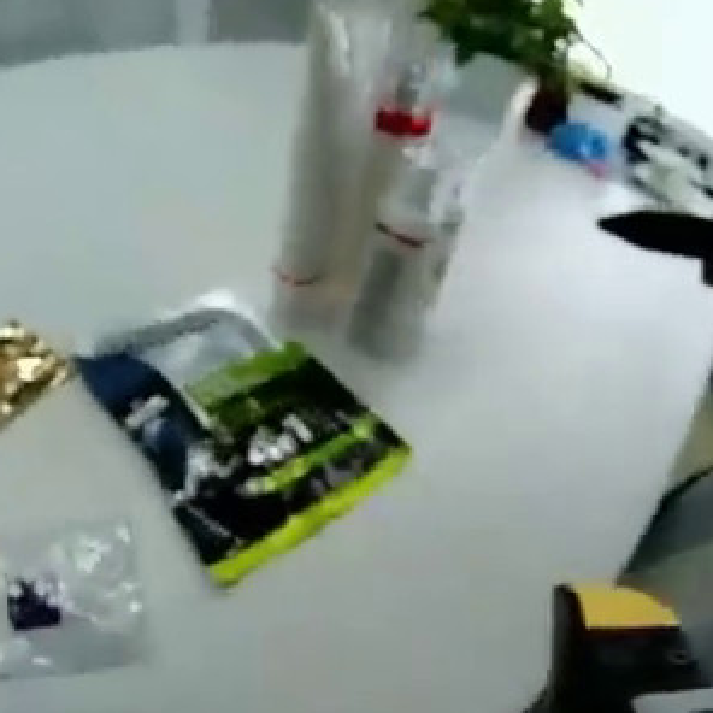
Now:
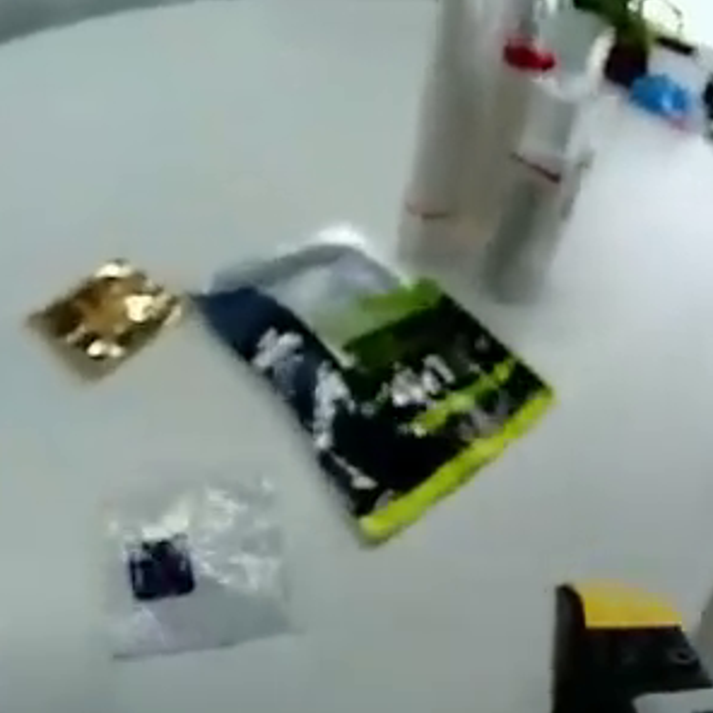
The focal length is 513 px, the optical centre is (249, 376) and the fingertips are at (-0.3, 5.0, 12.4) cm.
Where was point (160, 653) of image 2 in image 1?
[35, 676]
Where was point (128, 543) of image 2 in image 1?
[9, 580]
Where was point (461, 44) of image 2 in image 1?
[328, 114]
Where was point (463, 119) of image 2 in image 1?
[329, 187]
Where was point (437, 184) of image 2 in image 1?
[303, 251]
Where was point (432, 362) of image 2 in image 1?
[291, 423]
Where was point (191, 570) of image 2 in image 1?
[58, 606]
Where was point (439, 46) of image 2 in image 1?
[306, 117]
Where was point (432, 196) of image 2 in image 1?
[299, 263]
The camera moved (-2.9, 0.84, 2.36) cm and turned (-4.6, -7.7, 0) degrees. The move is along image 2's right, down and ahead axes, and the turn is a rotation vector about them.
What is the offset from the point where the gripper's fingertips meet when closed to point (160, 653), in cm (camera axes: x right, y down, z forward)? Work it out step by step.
Same point in image 1: (35, 676)
Lens distortion: too large to triangulate
Estimated depth ≈ 15.0 cm
Right of the camera ≈ -3.0 cm
Down from the camera ≈ 9.2 cm
From the fingertips = (right, down, depth) − fingertips = (-3.0, 9.2, 15.0) − (-0.3, 5.0, 12.4) = (-2.7, 4.2, 2.6) cm
Between the fingers? no
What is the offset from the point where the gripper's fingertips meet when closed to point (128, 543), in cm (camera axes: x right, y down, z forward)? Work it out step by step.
Same point in image 1: (9, 580)
Lens distortion: too large to triangulate
Estimated depth ≈ 17.5 cm
Right of the camera ≈ -4.4 cm
Down from the camera ≈ 6.0 cm
From the fingertips = (right, down, depth) − fingertips = (-4.4, 6.0, 17.5) − (-0.3, 5.0, 12.4) = (-4.1, 1.0, 5.1) cm
Between the fingers? no
